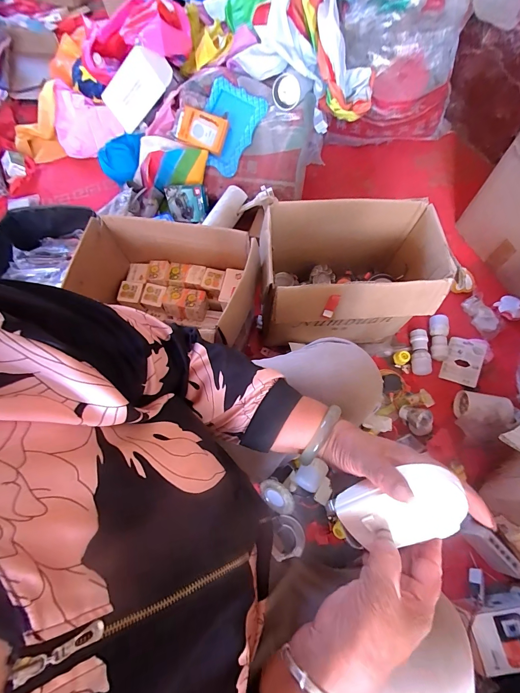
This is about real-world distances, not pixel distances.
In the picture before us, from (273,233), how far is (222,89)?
51.7 centimetres

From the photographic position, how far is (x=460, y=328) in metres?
0.940

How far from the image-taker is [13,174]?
4.041 feet

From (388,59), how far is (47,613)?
1.249 meters

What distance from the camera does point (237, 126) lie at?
918mm

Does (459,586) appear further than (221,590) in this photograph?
Yes

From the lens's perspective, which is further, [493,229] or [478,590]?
[493,229]

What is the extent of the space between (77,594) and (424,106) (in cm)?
135.9

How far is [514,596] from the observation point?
66.4cm

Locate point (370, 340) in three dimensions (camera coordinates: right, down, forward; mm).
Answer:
(312, -16, 892)

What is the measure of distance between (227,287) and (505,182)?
31.13 inches

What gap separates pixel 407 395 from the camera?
851mm

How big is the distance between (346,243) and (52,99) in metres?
1.454

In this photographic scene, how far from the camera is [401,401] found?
83.8cm

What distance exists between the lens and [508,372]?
0.893 meters

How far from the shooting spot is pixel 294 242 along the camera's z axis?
0.781 meters

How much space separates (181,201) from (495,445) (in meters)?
1.088

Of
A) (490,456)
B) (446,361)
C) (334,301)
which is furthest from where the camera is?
(446,361)

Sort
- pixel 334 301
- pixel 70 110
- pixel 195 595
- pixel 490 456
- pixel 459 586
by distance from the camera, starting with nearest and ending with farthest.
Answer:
pixel 195 595 < pixel 334 301 < pixel 459 586 < pixel 490 456 < pixel 70 110

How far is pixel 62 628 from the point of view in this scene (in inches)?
5.90

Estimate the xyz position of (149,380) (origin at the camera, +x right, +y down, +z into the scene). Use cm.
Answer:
(-9.6, 3.0, 27.6)

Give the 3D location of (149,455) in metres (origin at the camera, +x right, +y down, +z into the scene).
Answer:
(-0.080, 0.079, 0.228)
